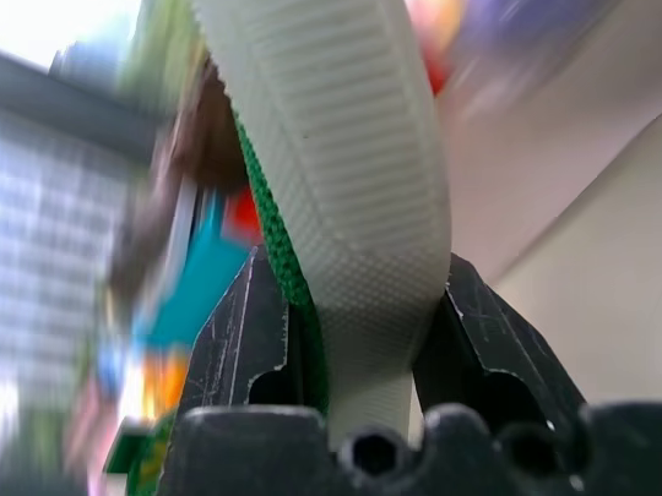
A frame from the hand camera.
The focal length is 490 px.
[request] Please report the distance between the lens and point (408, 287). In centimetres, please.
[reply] 7
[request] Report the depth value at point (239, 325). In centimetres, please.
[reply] 6
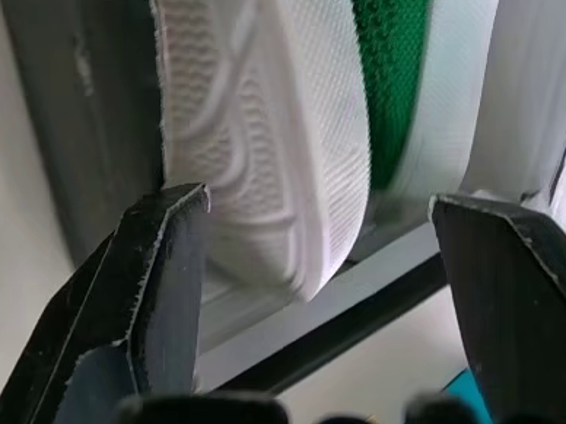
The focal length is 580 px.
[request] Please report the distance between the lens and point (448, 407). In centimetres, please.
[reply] 6
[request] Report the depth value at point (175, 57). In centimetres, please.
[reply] 9
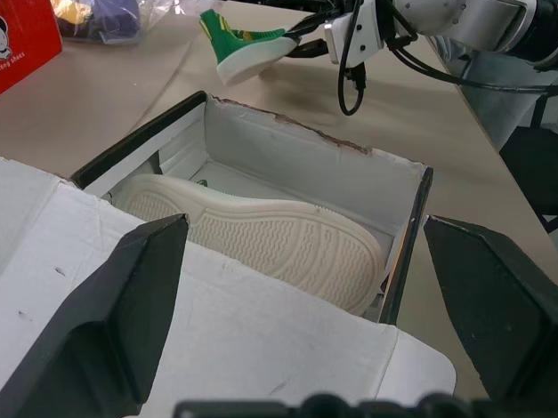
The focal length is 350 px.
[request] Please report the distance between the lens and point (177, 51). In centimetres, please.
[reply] 44
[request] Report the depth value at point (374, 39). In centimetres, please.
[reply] 32
